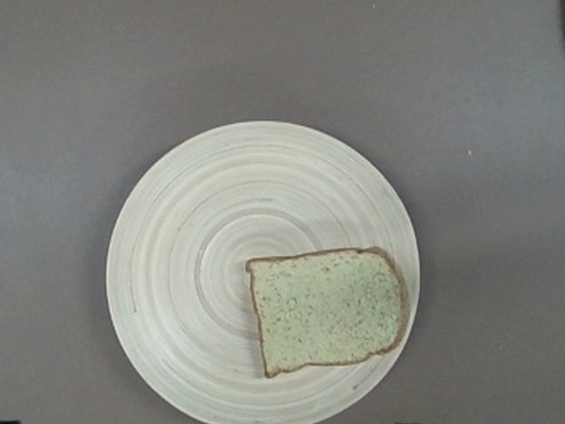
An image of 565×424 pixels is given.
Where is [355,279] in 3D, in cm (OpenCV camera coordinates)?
(7.0, 6.5, 60.5)

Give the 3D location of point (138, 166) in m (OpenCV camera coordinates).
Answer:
(-0.147, -0.046, 0.628)

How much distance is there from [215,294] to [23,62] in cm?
30.1

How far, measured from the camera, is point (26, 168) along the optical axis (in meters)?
0.61

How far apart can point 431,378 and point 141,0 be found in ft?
1.61

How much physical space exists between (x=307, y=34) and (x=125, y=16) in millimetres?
184

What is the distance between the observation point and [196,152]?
0.60 m

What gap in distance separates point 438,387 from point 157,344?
297 mm

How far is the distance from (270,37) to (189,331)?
307 mm

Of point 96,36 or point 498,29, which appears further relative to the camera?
point 498,29

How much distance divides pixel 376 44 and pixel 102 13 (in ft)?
0.92

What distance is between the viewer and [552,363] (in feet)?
2.21

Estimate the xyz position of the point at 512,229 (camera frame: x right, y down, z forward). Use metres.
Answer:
(0.239, 0.019, 0.667)

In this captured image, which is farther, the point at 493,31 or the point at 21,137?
the point at 493,31

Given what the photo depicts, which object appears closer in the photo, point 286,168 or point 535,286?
point 286,168

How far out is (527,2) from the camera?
0.66m

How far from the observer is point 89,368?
624 mm

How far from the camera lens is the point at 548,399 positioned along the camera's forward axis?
2.206 feet

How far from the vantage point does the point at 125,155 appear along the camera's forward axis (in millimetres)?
626

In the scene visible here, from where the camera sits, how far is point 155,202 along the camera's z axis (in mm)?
603

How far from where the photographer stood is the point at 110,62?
621 mm
